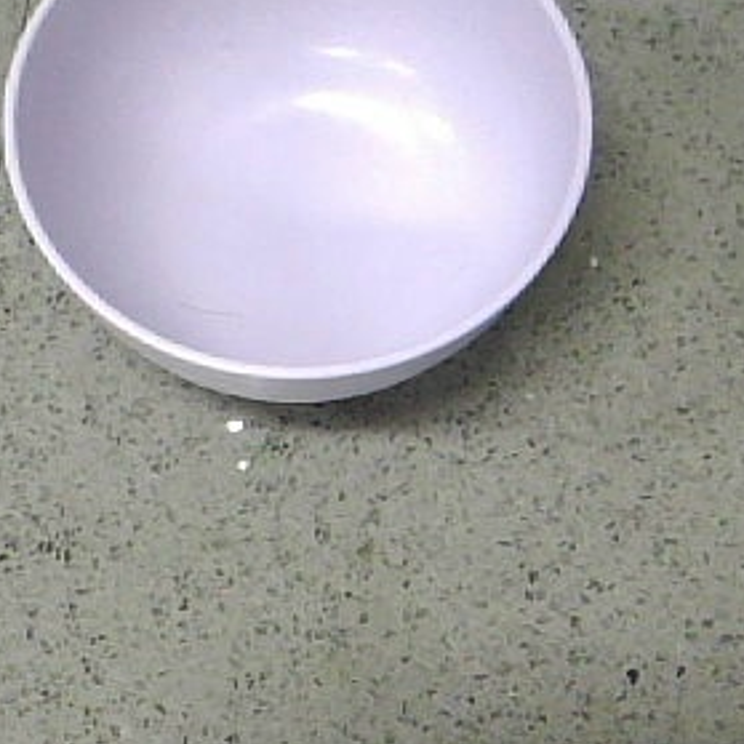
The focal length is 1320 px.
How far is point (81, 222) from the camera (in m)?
0.314
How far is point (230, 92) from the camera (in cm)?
34.9
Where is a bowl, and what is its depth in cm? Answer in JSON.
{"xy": [297, 161], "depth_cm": 35.0}
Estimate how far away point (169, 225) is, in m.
0.341
